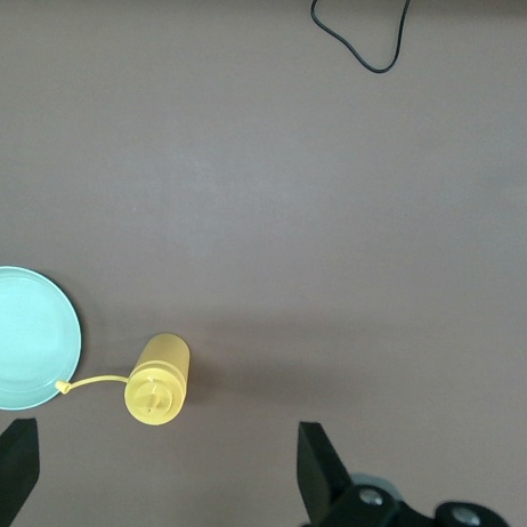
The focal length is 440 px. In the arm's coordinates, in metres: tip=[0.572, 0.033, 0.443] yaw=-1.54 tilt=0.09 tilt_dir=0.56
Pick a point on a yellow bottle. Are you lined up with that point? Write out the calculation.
Yellow bottle: at (159, 378)
Going straight down, the gripper lands at: (204, 302)
Error right in the image ≈ -0.044 m
Error up in the image ≈ -0.060 m
Image right, in the arm's axes = (cos(yaw), sin(yaw)) = (cos(-1.54), sin(-1.54)) = (0.031, -1.000)
Image up, in the arm's axes = (-sin(yaw), cos(yaw)) = (1.000, 0.031)
Move = error right * image right + error up * image up = -0.044 * (0.031, -1.000) + (-0.060) * (1.000, 0.031) = (-0.061, 0.042) m
Target = tip + move = (0.572, 0.033) + (-0.061, 0.042) = (0.511, 0.075) m
Length of the move = sqrt((-0.061)^2 + 0.042^2) = 0.074 m
Lined up (within 0.02 m)? 0.074 >= 0.02, so no
